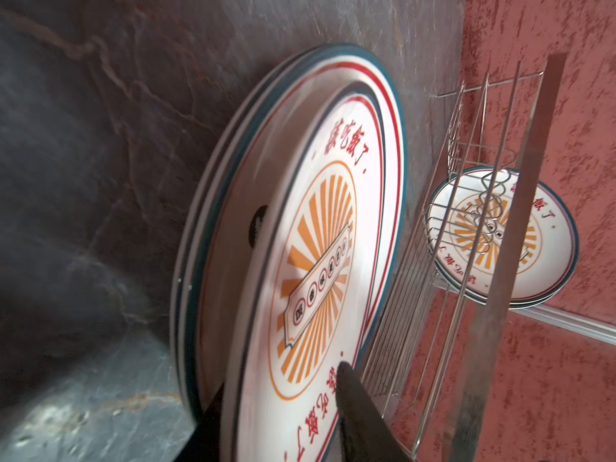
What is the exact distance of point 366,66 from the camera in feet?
0.400

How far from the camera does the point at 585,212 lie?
528mm

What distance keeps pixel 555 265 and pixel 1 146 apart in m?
0.490

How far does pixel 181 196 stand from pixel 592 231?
2.478ft

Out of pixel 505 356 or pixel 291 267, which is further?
pixel 505 356

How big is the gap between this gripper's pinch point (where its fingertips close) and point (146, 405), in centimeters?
5.8

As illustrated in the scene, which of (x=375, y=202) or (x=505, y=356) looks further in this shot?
(x=505, y=356)

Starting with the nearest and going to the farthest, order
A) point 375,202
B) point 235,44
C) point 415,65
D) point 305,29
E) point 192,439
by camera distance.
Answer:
point 192,439, point 235,44, point 305,29, point 375,202, point 415,65

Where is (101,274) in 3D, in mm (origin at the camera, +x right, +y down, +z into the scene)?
(-64, 13, 76)

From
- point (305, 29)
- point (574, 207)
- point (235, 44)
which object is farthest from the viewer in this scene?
point (574, 207)

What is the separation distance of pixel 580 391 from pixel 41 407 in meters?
0.994

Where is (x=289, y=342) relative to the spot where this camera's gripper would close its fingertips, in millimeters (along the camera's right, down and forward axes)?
(-2, -3, 24)

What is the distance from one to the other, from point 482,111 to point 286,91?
20.89 inches

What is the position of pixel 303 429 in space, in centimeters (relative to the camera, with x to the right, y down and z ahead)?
(-0.3, 9.8, 13.8)

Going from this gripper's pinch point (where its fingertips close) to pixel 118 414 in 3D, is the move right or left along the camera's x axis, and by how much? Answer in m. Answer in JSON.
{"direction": "left", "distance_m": 0.061}

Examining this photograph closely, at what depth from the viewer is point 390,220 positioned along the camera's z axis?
0.215m

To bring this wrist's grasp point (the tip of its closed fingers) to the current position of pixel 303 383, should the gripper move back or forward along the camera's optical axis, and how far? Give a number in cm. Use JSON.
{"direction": "forward", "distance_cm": 4.1}

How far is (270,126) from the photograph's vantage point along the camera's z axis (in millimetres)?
84

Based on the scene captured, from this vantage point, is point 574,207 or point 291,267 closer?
point 291,267

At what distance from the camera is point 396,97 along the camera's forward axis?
6.24 inches

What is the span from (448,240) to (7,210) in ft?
1.376

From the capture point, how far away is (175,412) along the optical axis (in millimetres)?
110

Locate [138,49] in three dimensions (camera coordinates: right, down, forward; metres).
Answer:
(-0.050, -0.049, 0.072)

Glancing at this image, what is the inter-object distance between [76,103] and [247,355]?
0.075 meters

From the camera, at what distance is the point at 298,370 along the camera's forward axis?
5.11 inches

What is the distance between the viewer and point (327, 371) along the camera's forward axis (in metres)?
0.165

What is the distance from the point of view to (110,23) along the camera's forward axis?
0.215 ft
